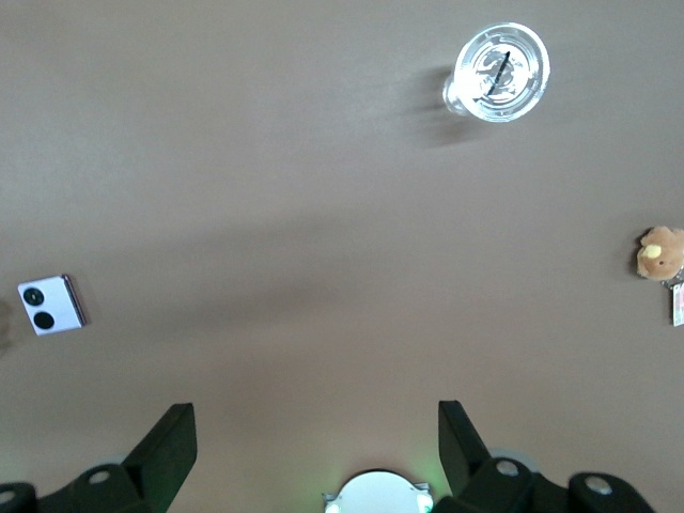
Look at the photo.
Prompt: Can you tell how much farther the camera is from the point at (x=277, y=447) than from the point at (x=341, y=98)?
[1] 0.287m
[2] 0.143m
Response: 2

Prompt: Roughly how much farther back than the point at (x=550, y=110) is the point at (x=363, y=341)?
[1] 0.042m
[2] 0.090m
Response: 2

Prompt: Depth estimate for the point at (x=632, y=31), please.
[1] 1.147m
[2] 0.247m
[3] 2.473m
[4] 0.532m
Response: 4

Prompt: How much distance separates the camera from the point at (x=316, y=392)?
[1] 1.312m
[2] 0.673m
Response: 2

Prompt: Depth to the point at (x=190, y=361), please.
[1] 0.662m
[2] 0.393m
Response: 1

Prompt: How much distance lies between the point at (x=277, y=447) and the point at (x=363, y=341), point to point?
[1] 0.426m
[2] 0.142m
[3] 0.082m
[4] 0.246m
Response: 4

